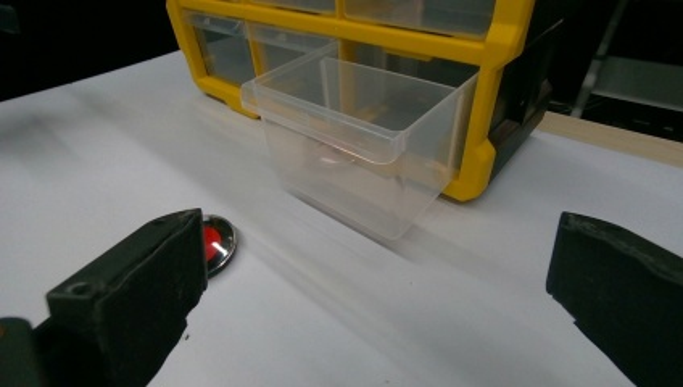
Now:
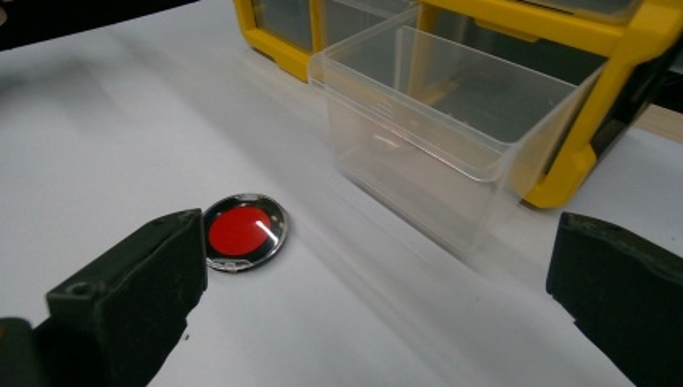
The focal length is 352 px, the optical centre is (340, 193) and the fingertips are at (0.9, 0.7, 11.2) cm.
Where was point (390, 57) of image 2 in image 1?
[319, 85]
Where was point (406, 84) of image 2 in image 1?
[338, 108]
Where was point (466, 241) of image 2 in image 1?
[392, 231]
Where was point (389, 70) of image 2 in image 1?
[319, 95]
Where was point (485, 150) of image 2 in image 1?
[377, 137]
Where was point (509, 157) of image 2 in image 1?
[400, 142]
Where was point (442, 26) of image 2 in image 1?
[362, 58]
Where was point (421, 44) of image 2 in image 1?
[345, 73]
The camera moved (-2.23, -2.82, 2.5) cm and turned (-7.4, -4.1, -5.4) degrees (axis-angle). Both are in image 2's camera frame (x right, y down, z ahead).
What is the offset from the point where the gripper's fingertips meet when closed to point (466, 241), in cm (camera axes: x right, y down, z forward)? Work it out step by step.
In image 1: (392, 231)
Lens distortion: small
With the camera's turn undone = (392, 231) rotated by (7.4, 4.1, 5.4) degrees = (416, 192)
Disparity in x = 416 - 466 = -50 px
Pixels from centre = 416 - 340 = 76 px
Depth = (focal length * move right - pixels from centre * move ahead) / disparity = (352 * (-2.23) - 76 * 2.5) / (-50) = (-784.96 - 190) / (-50) = -974.96 / (-50) = 19.5 cm
Right of the camera = (x - centre x) * depth / focal length = (466 - 340) * 19.5 / 352 = 7.0 cm
Down from the camera = (y - centre y) * depth / focal length = (241 - 193) * 19.5 / 352 = 2.7 cm
From the fingertips = (right, down, depth) - fingertips = (7.0, 2.7, 19.5) - (0.9, 0.7, 11.2) = (6.1, 2.0, 8.3) cm
Between the fingers? no
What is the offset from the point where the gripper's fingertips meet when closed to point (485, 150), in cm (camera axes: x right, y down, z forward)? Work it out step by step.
In image 1: (377, 137)
Lens distortion: small
With the camera's turn undone = (377, 137) rotated by (7.4, 4.1, 5.4) degrees = (412, 93)
Disparity in x = 412 - 485 = -73 px
Pixels from centre = 412 - 340 = 72 px
Depth = (focal length * move right - pixels from centre * move ahead) / disparity = (352 * (-2.23) - 72 * 2.5) / (-73) = (-784.96 - 180) / (-73) = -964.96 / (-73) = 13.2 cm
Right of the camera = (x - centre x) * depth / focal length = (485 - 340) * 13.2 / 352 = 5.4 cm
Down from the camera = (y - centre y) * depth / focal length = (150 - 193) * 13.2 / 352 = -1.6 cm
From the fingertips = (right, down, depth) - fingertips = (5.4, -1.6, 13.2) - (0.9, 0.7, 11.2) = (4.5, -2.3, 2.0) cm
Between the fingers? no
